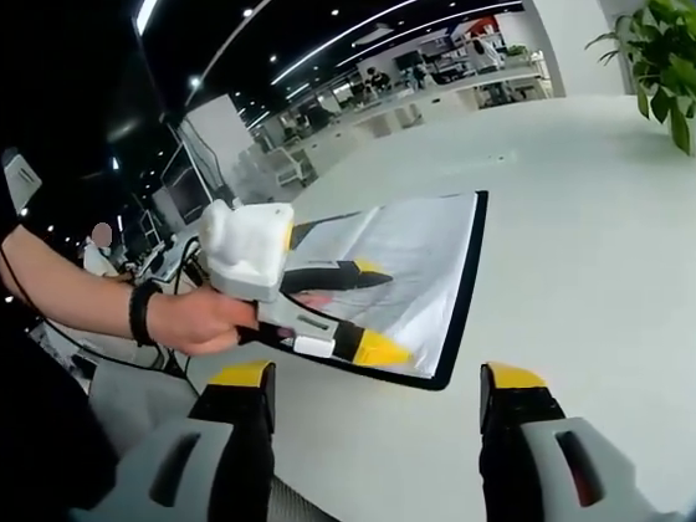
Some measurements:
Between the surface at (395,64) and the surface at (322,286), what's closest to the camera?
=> The surface at (322,286).
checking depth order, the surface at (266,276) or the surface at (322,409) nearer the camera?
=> The surface at (266,276).
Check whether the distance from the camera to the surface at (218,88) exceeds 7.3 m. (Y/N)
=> N.
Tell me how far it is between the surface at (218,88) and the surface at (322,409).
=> 5.416 m.
